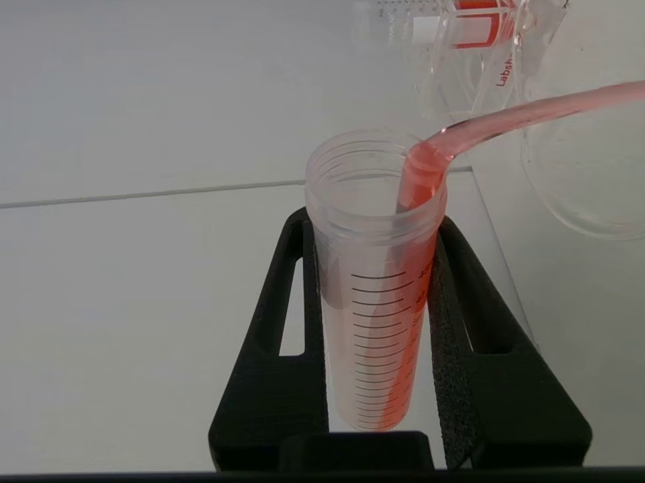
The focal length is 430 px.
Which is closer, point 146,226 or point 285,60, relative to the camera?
point 146,226

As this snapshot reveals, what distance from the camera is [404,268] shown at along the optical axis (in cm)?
11.0

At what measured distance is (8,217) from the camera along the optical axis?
1.236 ft

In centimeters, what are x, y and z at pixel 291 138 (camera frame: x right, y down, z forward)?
(-3.0, -10.0, 42.3)

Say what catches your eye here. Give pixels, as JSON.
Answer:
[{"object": "clear graduated test tube", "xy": [374, 289]}]

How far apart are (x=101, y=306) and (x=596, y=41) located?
1.239 ft

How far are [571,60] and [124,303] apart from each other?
0.354 m

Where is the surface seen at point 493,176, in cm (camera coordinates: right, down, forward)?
(15.4, -5.9, 38.2)

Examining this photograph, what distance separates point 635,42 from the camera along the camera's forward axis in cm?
21.0

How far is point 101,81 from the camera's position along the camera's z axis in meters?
0.457

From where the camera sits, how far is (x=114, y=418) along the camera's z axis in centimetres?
30.3

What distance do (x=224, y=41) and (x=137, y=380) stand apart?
0.370 m

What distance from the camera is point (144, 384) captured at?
1.031 ft

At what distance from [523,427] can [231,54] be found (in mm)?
494

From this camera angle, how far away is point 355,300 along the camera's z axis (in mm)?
117

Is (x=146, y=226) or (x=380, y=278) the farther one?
(x=146, y=226)

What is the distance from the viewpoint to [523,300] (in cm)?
34.9

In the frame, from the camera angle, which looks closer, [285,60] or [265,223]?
[265,223]
